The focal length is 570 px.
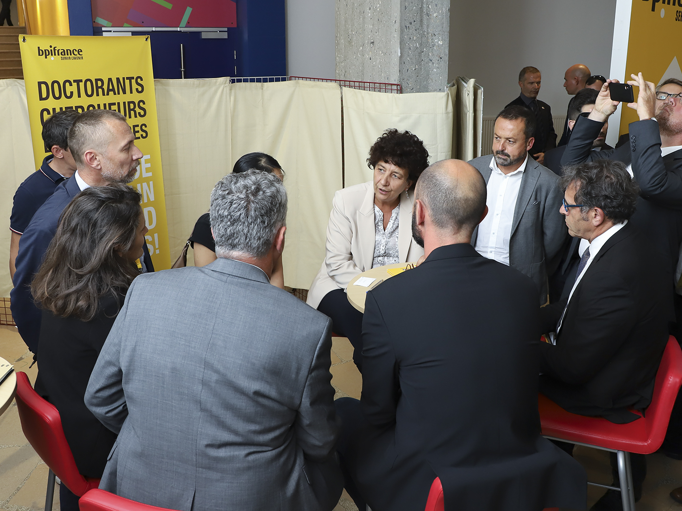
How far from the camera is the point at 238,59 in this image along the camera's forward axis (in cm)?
754

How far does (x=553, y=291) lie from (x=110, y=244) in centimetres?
255

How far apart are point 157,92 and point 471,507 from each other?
390cm

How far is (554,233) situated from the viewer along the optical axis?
10.0 feet

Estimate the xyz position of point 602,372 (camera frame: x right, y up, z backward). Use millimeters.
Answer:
(953, -428, -2084)

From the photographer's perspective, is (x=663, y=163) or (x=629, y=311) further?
(x=663, y=163)

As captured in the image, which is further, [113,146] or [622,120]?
[622,120]

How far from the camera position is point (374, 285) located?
272cm

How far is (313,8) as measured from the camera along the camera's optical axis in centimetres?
761

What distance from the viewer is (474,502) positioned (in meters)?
1.50

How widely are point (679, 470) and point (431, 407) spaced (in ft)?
6.60

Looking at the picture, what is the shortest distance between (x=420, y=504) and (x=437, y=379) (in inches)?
14.5

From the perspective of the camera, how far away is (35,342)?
8.43 ft

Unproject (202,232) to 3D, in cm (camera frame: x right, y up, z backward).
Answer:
(-69, 11, -289)

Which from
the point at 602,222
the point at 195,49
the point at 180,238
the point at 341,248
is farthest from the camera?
the point at 195,49

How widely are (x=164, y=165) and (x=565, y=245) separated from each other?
121 inches

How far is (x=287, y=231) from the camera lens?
4.91 metres

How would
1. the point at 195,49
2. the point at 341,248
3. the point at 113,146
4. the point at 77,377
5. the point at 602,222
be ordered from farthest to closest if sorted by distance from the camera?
the point at 195,49
the point at 341,248
the point at 113,146
the point at 602,222
the point at 77,377

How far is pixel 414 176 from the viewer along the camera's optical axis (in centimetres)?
320

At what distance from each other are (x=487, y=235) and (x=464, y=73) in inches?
223

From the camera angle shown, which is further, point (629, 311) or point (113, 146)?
point (113, 146)

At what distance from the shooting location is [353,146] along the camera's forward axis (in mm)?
4398

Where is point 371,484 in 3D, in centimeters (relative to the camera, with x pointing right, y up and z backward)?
(9, -68, -171)
